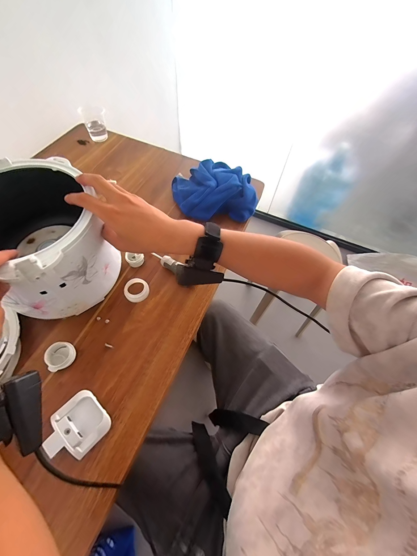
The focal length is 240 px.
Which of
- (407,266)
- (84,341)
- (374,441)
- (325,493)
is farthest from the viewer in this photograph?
(407,266)

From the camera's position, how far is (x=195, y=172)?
0.59 metres

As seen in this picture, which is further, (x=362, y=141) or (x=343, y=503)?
(x=362, y=141)

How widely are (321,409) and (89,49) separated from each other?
1.51m

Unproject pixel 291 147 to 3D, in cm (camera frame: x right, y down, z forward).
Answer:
(43.3, -67.9, 124.0)

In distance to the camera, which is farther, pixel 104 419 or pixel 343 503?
pixel 104 419

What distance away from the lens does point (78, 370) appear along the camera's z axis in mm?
384

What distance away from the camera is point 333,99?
3.051 ft

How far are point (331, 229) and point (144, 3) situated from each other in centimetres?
135.4

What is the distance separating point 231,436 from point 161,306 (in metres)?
0.29

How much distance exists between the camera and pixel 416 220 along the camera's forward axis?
3.855 ft

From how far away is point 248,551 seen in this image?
24.4cm

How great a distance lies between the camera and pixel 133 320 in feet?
1.41

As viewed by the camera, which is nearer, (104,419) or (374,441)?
(374,441)

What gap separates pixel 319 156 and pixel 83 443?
1452mm

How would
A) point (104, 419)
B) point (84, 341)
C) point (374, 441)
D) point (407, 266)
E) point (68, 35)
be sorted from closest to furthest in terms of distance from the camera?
point (374, 441) < point (104, 419) < point (84, 341) < point (68, 35) < point (407, 266)

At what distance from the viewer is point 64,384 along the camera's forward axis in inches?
14.66

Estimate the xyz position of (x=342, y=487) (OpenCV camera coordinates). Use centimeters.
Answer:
(13.8, 21.5, 24.5)

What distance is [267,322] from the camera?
1203 millimetres

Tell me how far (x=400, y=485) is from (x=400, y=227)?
1.40 meters

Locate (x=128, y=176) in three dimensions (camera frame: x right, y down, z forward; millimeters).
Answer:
(-210, -267, 629)

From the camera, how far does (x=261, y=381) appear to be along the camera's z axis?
20.78 inches

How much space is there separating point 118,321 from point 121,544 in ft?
2.65
